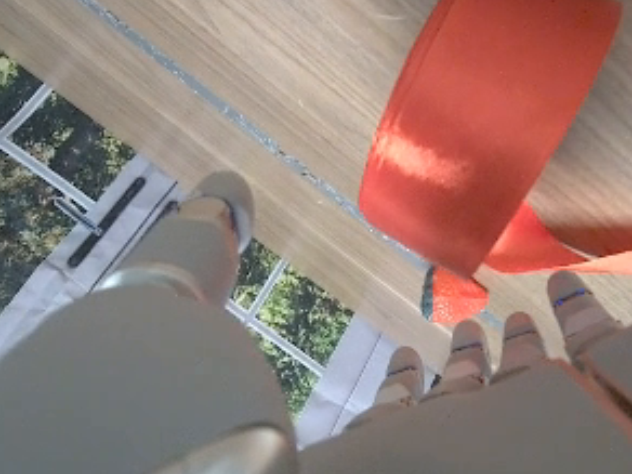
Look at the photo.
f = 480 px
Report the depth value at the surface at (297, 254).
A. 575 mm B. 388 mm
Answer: A
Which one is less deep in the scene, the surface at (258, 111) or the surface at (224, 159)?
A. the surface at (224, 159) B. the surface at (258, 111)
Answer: B
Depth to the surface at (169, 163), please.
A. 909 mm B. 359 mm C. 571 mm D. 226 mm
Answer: C
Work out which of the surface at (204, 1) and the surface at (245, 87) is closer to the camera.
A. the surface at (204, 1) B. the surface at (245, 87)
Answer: A
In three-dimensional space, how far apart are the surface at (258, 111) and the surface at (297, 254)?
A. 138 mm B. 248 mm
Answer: B
